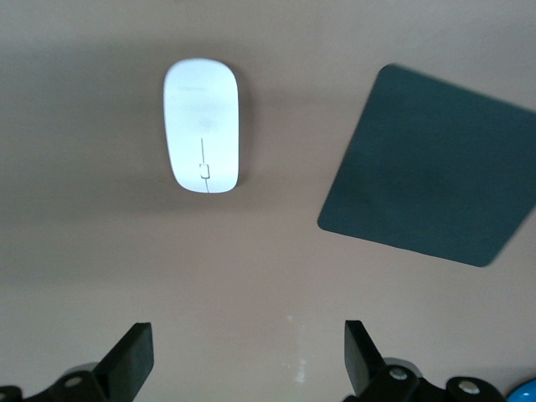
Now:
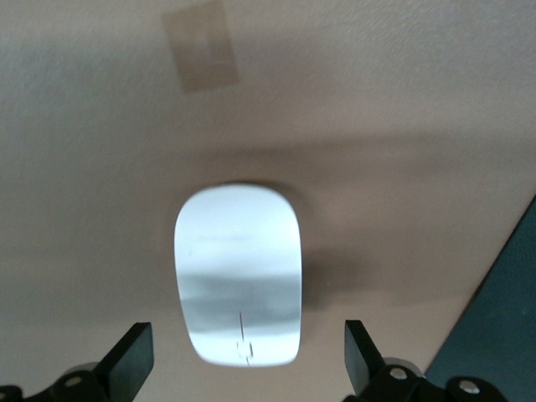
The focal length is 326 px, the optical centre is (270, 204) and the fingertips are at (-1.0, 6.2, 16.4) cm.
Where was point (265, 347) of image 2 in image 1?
[217, 170]
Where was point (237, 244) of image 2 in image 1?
[201, 93]
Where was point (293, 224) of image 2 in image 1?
[234, 83]
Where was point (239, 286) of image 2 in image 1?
[202, 120]
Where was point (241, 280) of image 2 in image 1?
[203, 115]
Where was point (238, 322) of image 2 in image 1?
[200, 147]
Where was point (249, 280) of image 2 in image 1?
[208, 116]
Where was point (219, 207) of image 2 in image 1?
[191, 70]
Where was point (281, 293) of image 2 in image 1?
[226, 127]
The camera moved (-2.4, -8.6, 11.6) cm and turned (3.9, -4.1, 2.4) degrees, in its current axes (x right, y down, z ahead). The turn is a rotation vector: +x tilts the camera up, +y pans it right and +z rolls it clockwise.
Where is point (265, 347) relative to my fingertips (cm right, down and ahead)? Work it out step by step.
In image 1: (217, 170)
Lens distortion: small
Corrected for the turn = (217, 170) rotated by (-3.9, 4.1, -2.4) degrees = (240, 194)
Disparity in y = 194 − 347 = -153 px
Pixels from centre = 194 − 204 = -10 px
Depth = (focal length × move down − pixels from centre × move ahead) ÷ disparity = (326 × (-8.6) − (-10) × 11.6) ÷ (-153) = (-2803.6 − (-116)) ÷ (-153) = -2687.6 ÷ (-153) = 17.6 cm
Right of the camera = (x − centre x) × depth ÷ focal length = (265 − 270) × 17.6 ÷ 326 = -0.3 cm
Down from the camera = (y − centre y) × depth ÷ focal length = (347 − 204) × 17.6 ÷ 326 = 7.7 cm
Offset = (right, down, depth) − fingertips = (-0.3, 7.7, 17.6) − (-1.0, 6.2, 16.4) = (0.7, 1.5, 1.2) cm
Between the fingers? maybe
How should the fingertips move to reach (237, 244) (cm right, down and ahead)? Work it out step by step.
In image 1: (201, 93)
Lens distortion: small
Corrected for the turn = (201, 93) rotated by (-3.9, 4.1, -2.4) degrees = (222, 121)
Disparity in y = 121 − 244 = -123 px
Pixels from centre = 121 − 204 = -83 px
Depth = (focal length × move down − pixels from centre × move ahead) ÷ disparity = (326 × (-8.6) − (-83) × 11.6) ÷ (-123) = (-2803.6 − (-962.8)) ÷ (-123) = -1840.8 ÷ (-123) = 15.0 cm
Right of the camera = (x − centre x) × depth ÷ focal length = (237 − 270) × 15.0 ÷ 326 = -1.5 cm
Down from the camera = (y − centre y) × depth ÷ focal length = (244 − 204) × 15.0 ÷ 326 = 1.8 cm
Offset = (right, down, depth) − fingertips = (-1.5, 1.8, 15.0) − (-1.0, 6.2, 16.4) = (-0.5, -4.4, -1.4) cm
Between the fingers? no
